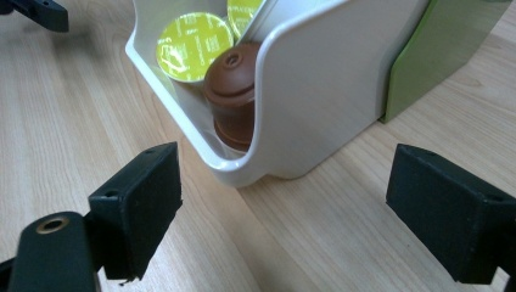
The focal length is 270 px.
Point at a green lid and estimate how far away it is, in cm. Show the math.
Location: (196, 38)
Opposite edges: (166, 73), (216, 16)
Apparent size = √((216 − 166)² + (73 − 16)²) = 76 px
Real size ≈ 5.2 cm
Depth = focal length × real size ÷ apparent size = 270 × 5.2 ÷ 76 = 18.5 cm
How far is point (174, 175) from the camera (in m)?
0.087
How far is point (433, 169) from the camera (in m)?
0.076
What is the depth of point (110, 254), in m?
0.064
